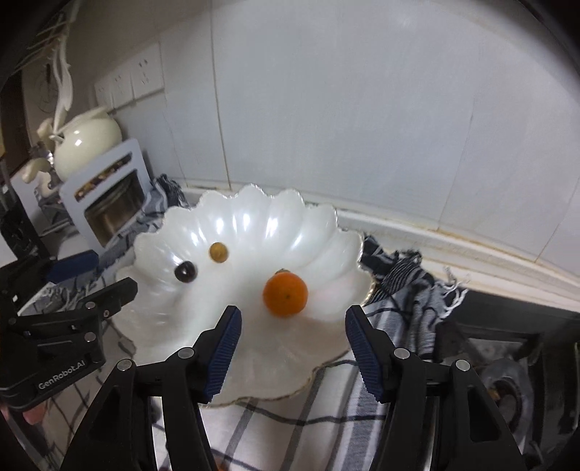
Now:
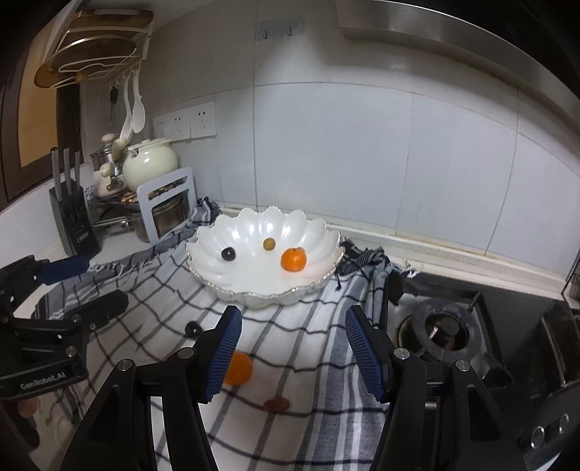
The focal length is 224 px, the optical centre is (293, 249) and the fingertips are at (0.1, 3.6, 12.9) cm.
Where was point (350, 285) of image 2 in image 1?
[379, 324]
